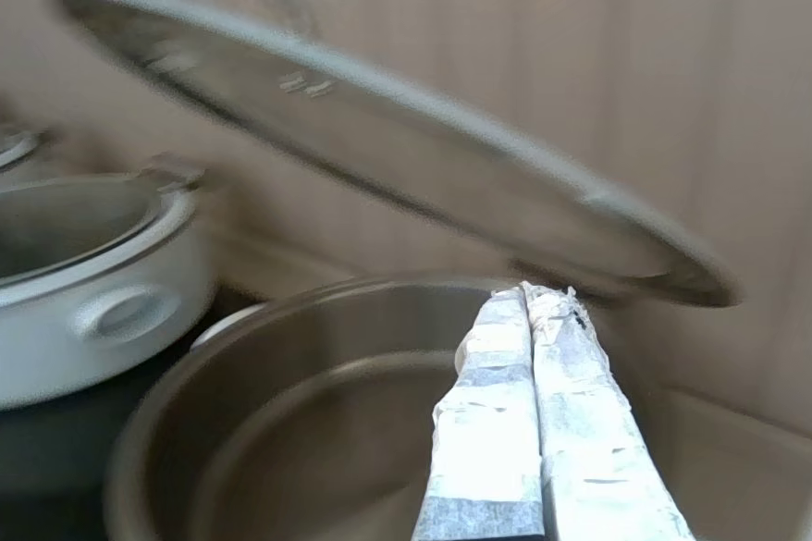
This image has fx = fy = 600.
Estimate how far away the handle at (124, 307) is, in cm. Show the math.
True size: about 4.6 cm
Edge pixels: (119, 289), (134, 339)
Size in pixels = sqrt((134 - 119)^2 + (339 - 289)^2) = 52 px
Depth = focal length * true size / size in pixels = 600 * 4.6 / 52 = 53.1 cm
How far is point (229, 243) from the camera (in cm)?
74.0
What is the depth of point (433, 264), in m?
0.588
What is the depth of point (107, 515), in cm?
42.2
